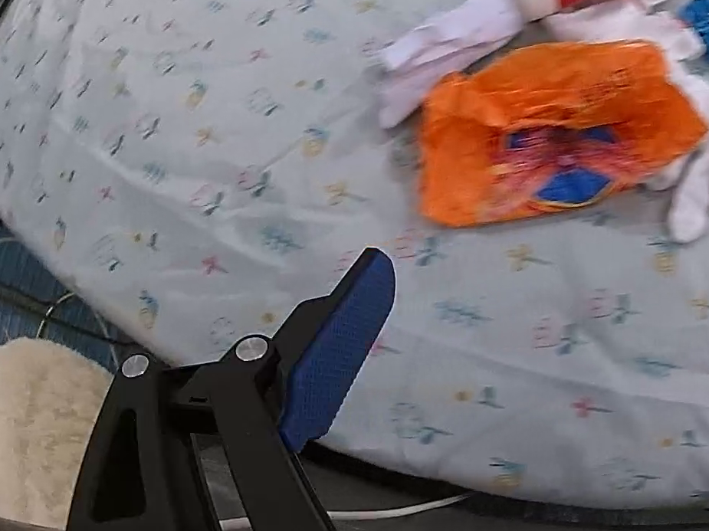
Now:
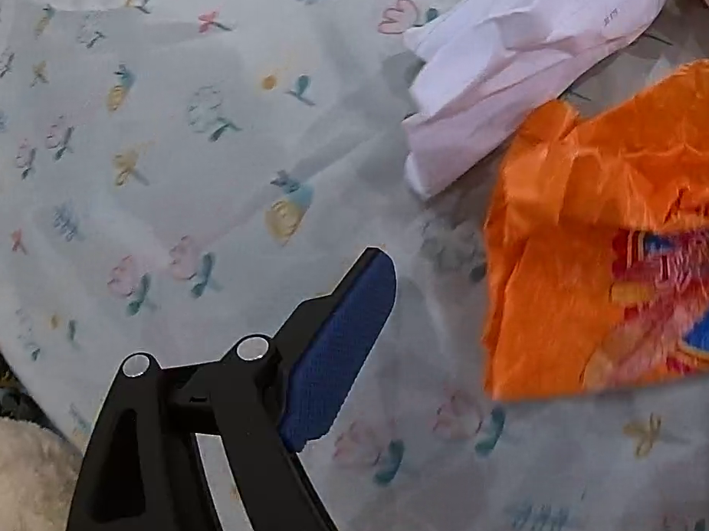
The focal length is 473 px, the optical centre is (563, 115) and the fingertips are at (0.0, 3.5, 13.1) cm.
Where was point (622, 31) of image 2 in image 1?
[489, 38]
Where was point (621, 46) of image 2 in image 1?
[494, 48]
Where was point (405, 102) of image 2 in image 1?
[378, 87]
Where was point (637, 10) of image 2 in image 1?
[496, 28]
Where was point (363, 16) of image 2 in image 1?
[352, 48]
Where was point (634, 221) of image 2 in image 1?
[493, 121]
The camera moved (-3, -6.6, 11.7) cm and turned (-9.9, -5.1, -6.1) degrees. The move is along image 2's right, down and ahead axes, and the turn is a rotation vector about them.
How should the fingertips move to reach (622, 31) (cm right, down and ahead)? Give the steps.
Match in image 1: (489, 38)
Lens distortion: small
Corrected for the turn = (489, 38) rotated by (9.9, 5.1, 6.1) degrees = (543, -54)
Shift in y = -54 - 31 = -85 px
Pixels from centre = -54 - 115 = -169 px
Depth = (focal length · move down - pixels from centre · move ahead) / shift = (473 · (-6.6) - (-169) · 11.7) / (-85) = (-3121.8 - (-1977.3)) / (-85) = -1144.5 / (-85) = 13.5 cm
Right of the camera = (x - centre x) · depth / focal length = (622 - 563) · 13.5 / 473 = 1.7 cm
Down from the camera = (y - centre y) · depth / focal length = (31 - 115) · 13.5 / 473 = -2.4 cm
Offset = (right, down, depth) - fingertips = (1.7, -2.4, 13.5) - (0.0, 3.5, 13.1) = (1.7, -5.9, 0.4) cm
Would the fingertips close on that exact spot? no
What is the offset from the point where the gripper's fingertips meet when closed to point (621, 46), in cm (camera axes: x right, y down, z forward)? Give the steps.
Match in image 1: (494, 48)
Lens distortion: small
Corrected for the turn = (494, 48) rotated by (9.9, 5.1, 6.1) degrees = (547, -42)
Shift in y = -42 - 46 = -88 px
Pixels from centre = -42 - 115 = -157 px
Depth = (focal length · move down - pixels from centre · move ahead) / shift = (473 · (-6.6) - (-157) · 11.7) / (-88) = (-3121.8 - (-1836.9)) / (-88) = -1284.9 / (-88) = 14.6 cm
Right of the camera = (x - centre x) · depth / focal length = (621 - 563) · 14.6 / 473 = 1.8 cm
Down from the camera = (y - centre y) · depth / focal length = (46 - 115) · 14.6 / 473 = -2.1 cm
Offset = (right, down, depth) - fingertips = (1.8, -2.1, 14.6) - (0.0, 3.5, 13.1) = (1.8, -5.6, 1.5) cm
Would the fingertips close on that exact spot? no
